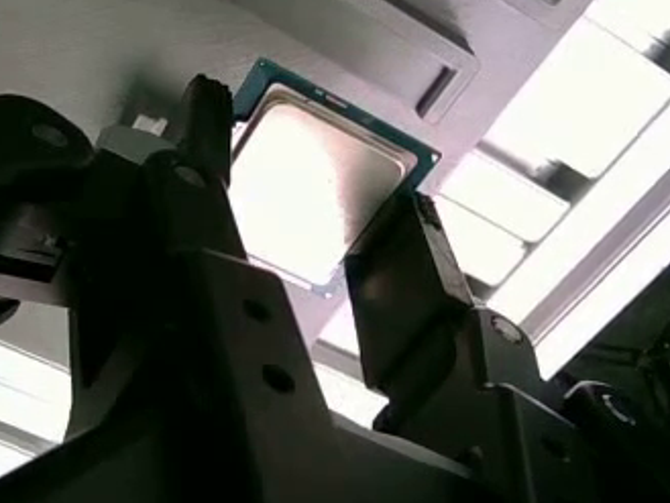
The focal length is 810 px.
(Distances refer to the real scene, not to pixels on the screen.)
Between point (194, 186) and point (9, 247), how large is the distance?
0.03 m

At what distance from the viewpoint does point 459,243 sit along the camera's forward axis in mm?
223

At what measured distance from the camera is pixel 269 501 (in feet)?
0.22

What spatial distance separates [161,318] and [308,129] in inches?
2.30

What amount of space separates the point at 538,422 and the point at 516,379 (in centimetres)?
1.6

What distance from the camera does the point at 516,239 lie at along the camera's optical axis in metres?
0.23

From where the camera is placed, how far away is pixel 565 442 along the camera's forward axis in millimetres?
99

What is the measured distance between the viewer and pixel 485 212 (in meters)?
0.22

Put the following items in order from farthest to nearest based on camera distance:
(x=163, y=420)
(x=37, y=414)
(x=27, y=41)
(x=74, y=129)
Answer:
(x=37, y=414)
(x=27, y=41)
(x=74, y=129)
(x=163, y=420)

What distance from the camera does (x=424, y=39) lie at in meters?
0.17

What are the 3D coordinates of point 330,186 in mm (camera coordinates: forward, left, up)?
(147, 1, 12)

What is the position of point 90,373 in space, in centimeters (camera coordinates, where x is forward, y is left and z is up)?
(10.4, 3.2, -1.6)

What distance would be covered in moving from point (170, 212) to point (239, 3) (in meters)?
0.08

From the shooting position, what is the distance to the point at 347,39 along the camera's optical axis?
16.9cm

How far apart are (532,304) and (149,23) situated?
13.3 centimetres

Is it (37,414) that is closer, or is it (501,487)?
(501,487)

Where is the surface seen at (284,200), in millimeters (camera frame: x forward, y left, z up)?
(147, 9, 9)

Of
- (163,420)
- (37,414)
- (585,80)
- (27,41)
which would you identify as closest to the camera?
(163,420)

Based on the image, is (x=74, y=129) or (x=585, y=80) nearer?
(x=74, y=129)

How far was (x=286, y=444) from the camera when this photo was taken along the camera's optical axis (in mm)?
74

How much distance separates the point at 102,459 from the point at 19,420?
196 millimetres

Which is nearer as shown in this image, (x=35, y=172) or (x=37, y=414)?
(x=35, y=172)

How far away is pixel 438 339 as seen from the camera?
0.13 m
